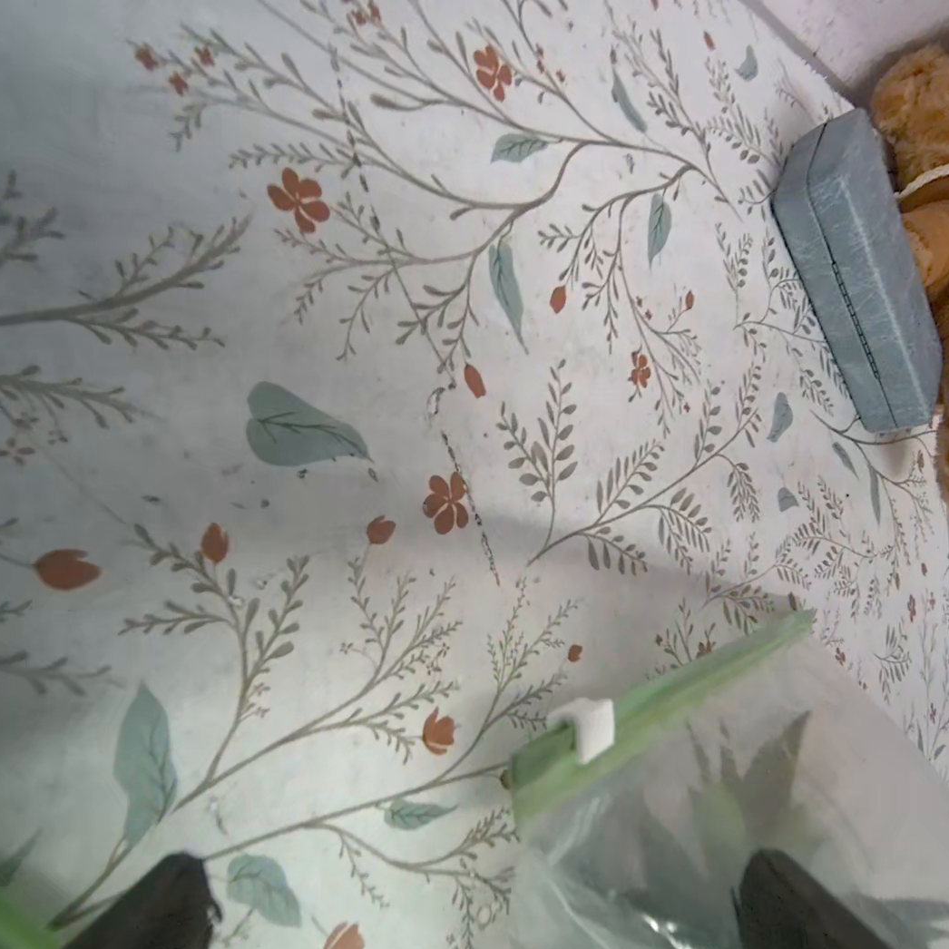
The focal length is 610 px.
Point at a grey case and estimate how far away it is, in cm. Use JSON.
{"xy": [837, 213], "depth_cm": 29.7}
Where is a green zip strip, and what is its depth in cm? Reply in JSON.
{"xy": [547, 777], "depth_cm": 17.9}
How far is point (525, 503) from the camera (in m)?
0.189
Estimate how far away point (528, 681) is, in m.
0.186
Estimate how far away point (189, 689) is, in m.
0.128
